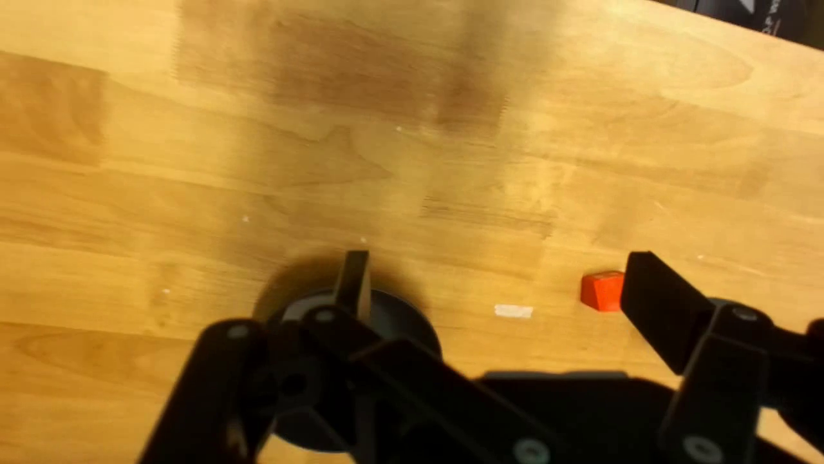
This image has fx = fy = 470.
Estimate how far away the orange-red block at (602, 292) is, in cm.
49.4
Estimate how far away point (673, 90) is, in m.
0.43
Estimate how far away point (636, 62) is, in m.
0.42
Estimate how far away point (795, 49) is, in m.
0.44
